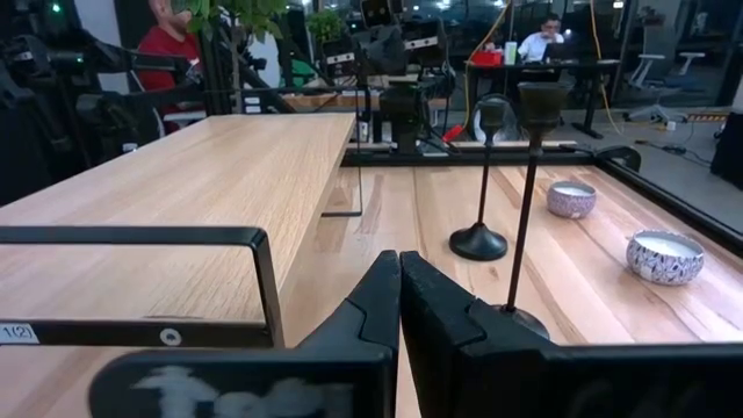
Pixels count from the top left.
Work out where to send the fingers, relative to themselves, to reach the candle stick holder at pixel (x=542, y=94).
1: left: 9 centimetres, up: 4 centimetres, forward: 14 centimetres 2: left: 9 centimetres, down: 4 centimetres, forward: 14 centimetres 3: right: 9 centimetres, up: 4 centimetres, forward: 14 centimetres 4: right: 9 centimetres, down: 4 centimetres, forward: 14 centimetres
3
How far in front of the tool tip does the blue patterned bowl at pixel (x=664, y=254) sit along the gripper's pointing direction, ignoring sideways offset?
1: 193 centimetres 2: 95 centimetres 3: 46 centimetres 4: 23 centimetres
4
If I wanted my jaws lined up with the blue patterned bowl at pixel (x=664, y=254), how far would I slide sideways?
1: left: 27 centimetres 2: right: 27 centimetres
2
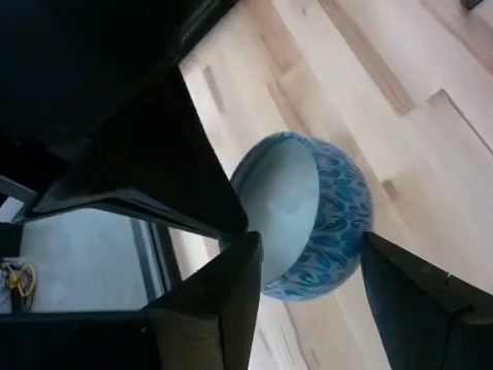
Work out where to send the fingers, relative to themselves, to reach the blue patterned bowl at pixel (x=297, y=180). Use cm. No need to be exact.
Left: 1 centimetre, up: 2 centimetres, forward: 2 centimetres
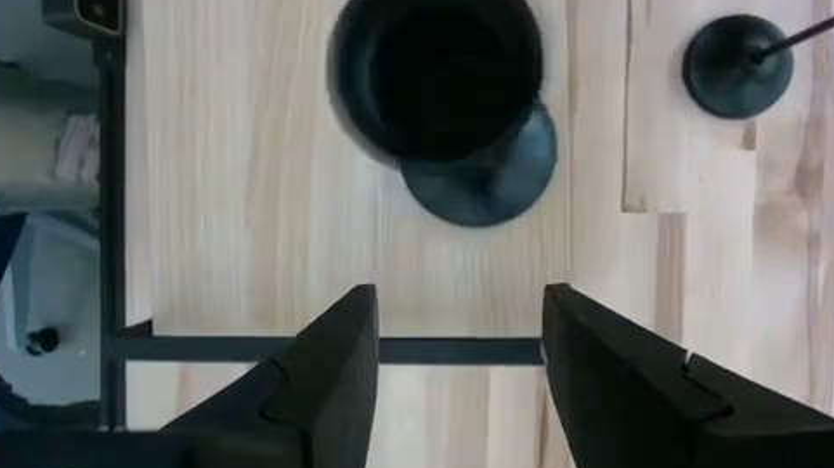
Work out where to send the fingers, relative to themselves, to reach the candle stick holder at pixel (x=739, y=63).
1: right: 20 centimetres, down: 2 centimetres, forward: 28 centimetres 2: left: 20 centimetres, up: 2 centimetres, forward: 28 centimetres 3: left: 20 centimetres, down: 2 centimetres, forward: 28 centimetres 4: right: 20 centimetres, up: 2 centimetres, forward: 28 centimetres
4
